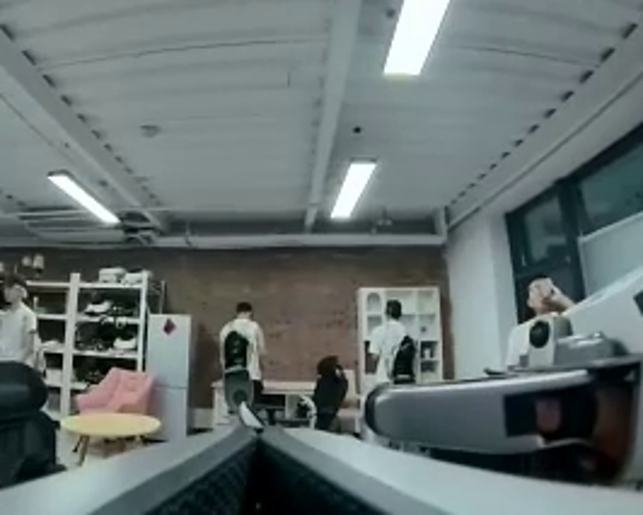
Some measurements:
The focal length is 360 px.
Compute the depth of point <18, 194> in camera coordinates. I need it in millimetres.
Maybe 3498 millimetres.

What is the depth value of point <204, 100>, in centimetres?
It's 240.5 centimetres away.

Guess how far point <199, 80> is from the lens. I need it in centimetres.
I'd say 219.0 centimetres.

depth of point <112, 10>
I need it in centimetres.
Roughly 150.9 centimetres from the viewpoint.

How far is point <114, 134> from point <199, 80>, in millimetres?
I get 1048 millimetres.

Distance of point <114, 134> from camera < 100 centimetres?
Nope.

